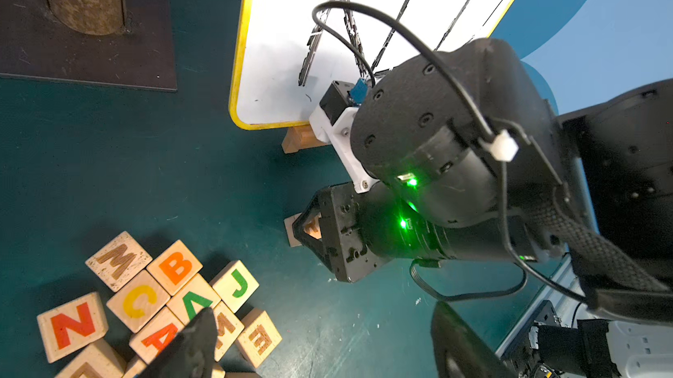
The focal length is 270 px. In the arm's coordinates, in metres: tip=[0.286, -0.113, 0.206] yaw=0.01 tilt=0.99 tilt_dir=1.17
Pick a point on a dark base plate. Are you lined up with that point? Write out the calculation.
Dark base plate: at (22, 44)
Going straight down, the gripper lands at: (219, 294)
Gap right in the picture ≈ -0.178 m
Gap up in the picture ≈ 0.180 m
Picture right, in the arm's axes = (cos(yaw), sin(yaw)) = (cos(0.01), sin(0.01)) = (1.000, 0.010)
Picture up, in the arm's axes = (-sin(yaw), cos(yaw)) = (-0.010, 1.000)
Move = gap right × picture right + gap up × picture up = -0.178 × (1.000, 0.010) + 0.180 × (-0.010, 1.000) = (-0.180, 0.178) m
New position = tip + move = (0.286, -0.113) + (-0.180, 0.178) = (0.106, 0.065) m
Length of the move = √((-0.180)² + 0.178²) = 0.253 m
Lined up (within 0.02 m)? 0.253 ≥ 0.02, so no
